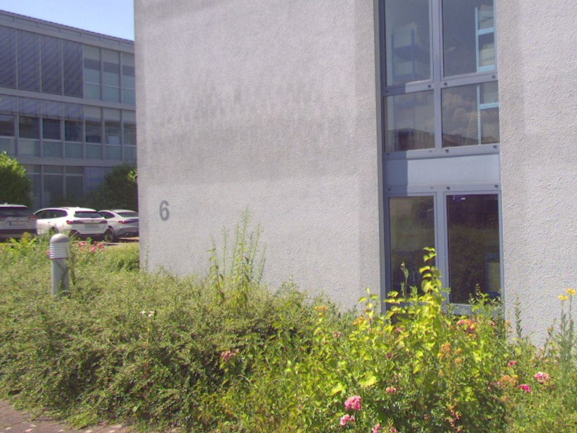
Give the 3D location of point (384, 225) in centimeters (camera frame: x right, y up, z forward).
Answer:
(148, -13, 808)

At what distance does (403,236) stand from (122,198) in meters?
25.5

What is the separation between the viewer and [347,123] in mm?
8300

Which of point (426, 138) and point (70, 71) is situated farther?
point (70, 71)

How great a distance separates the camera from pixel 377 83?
7973 mm

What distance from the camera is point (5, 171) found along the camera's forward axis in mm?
26566

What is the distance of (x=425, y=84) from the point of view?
7605 millimetres

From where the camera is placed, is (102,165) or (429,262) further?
(102,165)

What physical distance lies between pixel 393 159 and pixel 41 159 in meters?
28.7

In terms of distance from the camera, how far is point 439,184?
757 centimetres

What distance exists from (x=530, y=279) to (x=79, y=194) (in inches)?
1231

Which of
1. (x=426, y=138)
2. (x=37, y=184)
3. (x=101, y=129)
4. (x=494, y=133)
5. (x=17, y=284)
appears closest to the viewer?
(x=17, y=284)

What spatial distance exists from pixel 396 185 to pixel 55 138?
1369 inches

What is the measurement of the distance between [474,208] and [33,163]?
91.5 ft

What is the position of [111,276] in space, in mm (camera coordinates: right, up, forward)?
(-2393, -799, 7783)

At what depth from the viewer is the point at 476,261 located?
1068cm

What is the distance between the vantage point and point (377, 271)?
8051 mm

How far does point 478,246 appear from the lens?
11108mm

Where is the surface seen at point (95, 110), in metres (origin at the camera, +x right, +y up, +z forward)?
(-11.83, 6.44, 34.83)

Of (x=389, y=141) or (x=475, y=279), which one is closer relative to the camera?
(x=389, y=141)

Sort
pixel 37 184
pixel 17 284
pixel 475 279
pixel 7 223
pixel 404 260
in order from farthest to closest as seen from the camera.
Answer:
1. pixel 37 184
2. pixel 7 223
3. pixel 475 279
4. pixel 404 260
5. pixel 17 284

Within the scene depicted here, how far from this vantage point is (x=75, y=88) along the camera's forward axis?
111ft

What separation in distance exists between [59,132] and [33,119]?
5.50 metres
